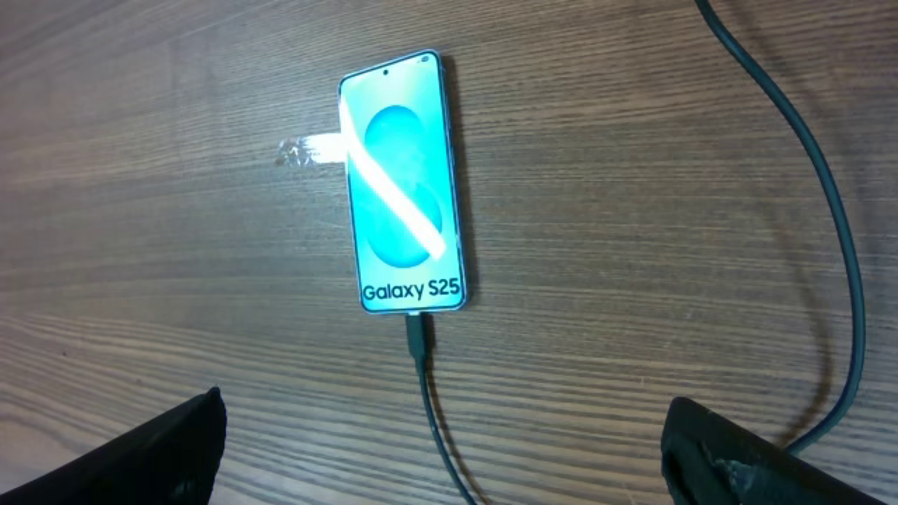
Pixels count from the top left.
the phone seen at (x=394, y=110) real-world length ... 146mm
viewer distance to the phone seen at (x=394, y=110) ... 265mm
